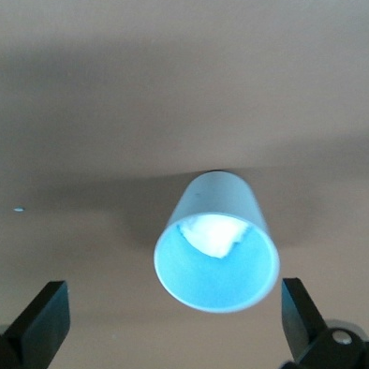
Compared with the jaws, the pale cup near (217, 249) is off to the right.
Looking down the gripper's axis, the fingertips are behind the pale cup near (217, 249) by 11.5 cm.
